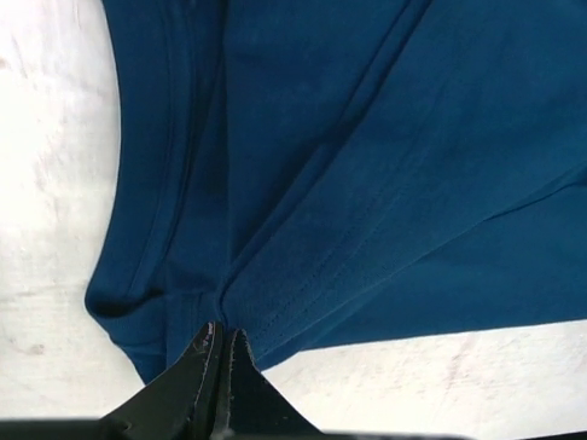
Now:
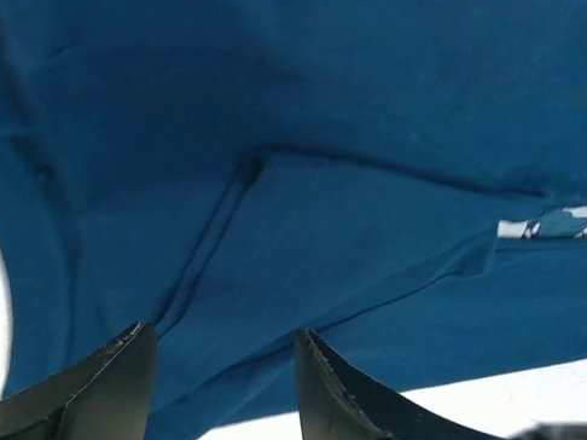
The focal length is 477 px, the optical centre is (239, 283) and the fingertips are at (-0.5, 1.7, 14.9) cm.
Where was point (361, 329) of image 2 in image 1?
[477, 241]
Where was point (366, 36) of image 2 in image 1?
out of view
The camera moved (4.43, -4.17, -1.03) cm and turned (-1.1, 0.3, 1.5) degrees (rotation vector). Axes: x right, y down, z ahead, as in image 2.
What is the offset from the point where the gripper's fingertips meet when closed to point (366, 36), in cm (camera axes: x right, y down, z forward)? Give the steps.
Same point in image 1: out of view, so can't triangulate
Depth by eye ~ 15.5 cm
Right of the camera = (x - centre x) * depth / focal length = (366 - 239) * 15.5 / 477 = 4.1 cm
Down from the camera = (y - centre y) * depth / focal length = (36 - 283) * 15.5 / 477 = -8.0 cm
From the fingertips = (right, down, depth) - fingertips = (4.1, -8.0, 15.5) - (-0.5, 1.7, 14.9) = (4.6, -9.7, 0.6) cm
Would closing now pinch that exact spot? no
